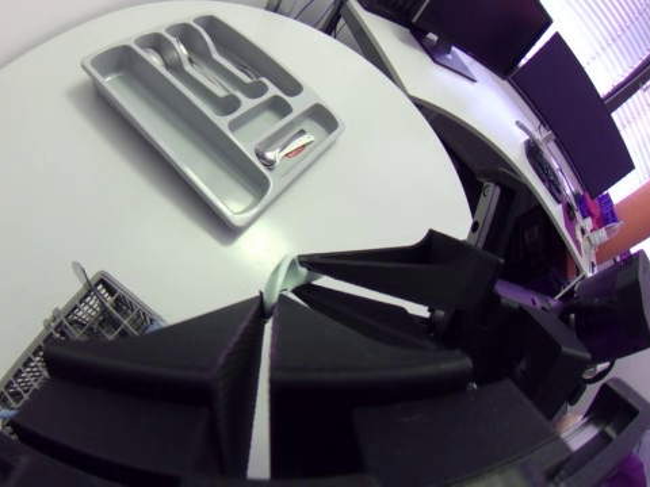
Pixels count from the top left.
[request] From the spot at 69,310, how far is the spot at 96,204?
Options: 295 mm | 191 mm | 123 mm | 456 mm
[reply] 191 mm
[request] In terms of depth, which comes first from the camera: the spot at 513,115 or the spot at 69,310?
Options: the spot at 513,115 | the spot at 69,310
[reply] the spot at 69,310
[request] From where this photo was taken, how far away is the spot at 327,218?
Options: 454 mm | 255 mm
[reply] 454 mm
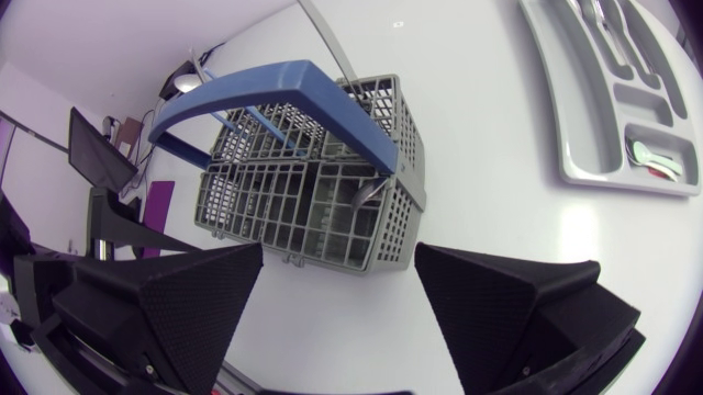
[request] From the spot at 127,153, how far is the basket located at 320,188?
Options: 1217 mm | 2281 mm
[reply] 2281 mm
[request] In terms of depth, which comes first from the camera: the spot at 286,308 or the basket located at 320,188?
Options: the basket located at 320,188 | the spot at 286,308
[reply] the basket located at 320,188
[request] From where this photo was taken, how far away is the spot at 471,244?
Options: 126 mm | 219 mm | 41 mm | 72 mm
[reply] 219 mm
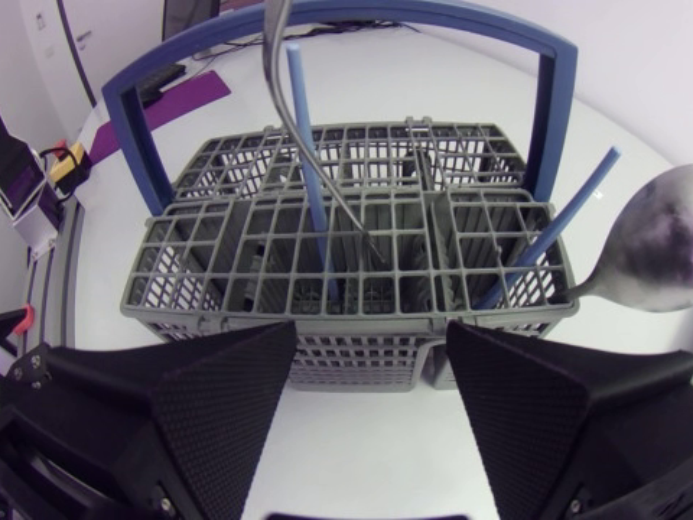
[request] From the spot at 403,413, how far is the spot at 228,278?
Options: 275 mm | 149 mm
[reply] 149 mm
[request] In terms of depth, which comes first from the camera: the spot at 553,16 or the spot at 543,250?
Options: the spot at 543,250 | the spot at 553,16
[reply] the spot at 543,250
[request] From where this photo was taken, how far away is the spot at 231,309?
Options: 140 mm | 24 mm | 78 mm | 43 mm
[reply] 140 mm
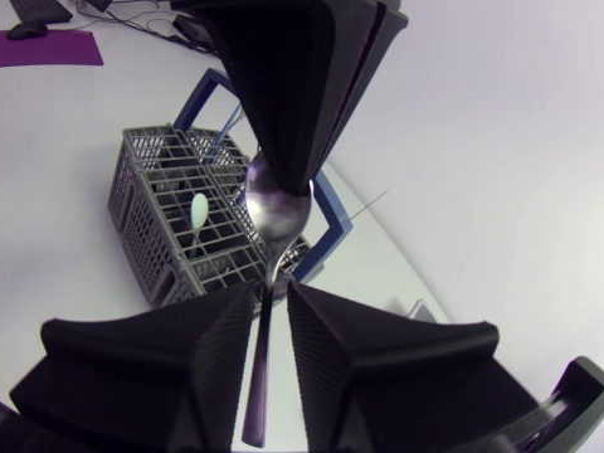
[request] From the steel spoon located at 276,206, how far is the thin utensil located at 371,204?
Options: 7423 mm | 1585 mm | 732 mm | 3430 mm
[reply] 732 mm
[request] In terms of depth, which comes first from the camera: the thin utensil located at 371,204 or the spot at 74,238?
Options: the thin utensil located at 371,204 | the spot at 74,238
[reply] the spot at 74,238
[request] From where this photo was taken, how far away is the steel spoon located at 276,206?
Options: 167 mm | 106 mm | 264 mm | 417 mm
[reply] 106 mm
